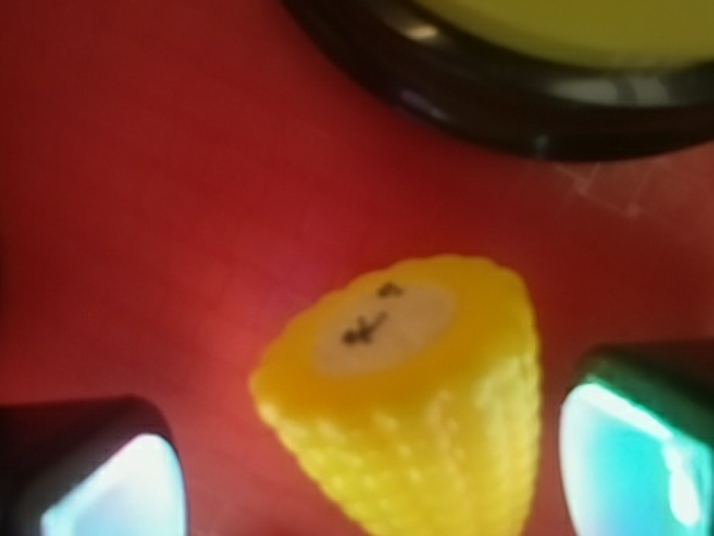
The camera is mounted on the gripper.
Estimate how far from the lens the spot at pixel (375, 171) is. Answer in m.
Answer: ~0.07 m.
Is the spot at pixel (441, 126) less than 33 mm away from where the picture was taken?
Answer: No.
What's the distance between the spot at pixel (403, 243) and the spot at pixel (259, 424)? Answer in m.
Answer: ~0.04 m.
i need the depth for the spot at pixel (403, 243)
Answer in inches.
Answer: ~3 in.
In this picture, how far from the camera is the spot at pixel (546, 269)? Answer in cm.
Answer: ~7 cm.
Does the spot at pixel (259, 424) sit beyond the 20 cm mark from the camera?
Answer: No.
